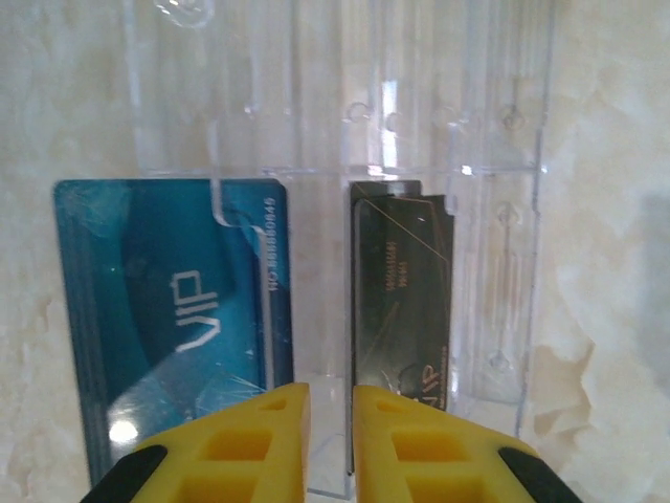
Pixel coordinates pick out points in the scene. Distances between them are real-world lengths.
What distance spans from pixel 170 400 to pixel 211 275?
0.111 feet

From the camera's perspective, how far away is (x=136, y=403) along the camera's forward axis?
0.10 m

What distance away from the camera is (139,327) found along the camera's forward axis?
0.322ft

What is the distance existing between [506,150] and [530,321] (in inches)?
2.72

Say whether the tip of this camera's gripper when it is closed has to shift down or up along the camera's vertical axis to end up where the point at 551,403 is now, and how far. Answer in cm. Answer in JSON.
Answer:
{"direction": "down", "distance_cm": 2.7}

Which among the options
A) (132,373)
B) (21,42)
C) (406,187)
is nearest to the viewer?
(132,373)

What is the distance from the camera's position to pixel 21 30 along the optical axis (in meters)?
0.24

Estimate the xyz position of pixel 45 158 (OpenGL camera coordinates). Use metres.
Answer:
(-0.177, 0.060, -0.255)

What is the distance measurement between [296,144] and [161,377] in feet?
0.41

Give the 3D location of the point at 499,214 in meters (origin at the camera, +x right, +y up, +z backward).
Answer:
(0.068, 0.016, -0.164)

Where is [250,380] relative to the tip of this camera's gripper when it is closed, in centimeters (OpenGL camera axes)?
(-2.3, -0.3, -2.7)

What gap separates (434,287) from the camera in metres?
0.13

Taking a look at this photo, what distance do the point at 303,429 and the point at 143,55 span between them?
0.21 metres

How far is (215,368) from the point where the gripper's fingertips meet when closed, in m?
0.04

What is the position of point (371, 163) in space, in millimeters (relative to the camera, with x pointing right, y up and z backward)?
(19, 40, -179)

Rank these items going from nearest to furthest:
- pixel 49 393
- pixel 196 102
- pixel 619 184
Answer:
pixel 619 184
pixel 196 102
pixel 49 393

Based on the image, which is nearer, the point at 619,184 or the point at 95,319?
the point at 95,319

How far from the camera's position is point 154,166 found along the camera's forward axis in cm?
22.4

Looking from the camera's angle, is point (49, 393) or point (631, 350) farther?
point (49, 393)

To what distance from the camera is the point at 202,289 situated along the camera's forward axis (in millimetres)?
107

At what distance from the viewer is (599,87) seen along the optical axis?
14.5cm

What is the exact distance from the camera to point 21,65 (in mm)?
249

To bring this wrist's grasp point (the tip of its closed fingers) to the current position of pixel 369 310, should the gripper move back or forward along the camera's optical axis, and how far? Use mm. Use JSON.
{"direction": "forward", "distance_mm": 19}

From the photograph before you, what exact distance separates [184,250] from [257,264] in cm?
2.1

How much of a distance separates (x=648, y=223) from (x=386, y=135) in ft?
0.34

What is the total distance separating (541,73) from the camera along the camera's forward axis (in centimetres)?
15.0

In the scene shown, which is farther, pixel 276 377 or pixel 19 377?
pixel 19 377
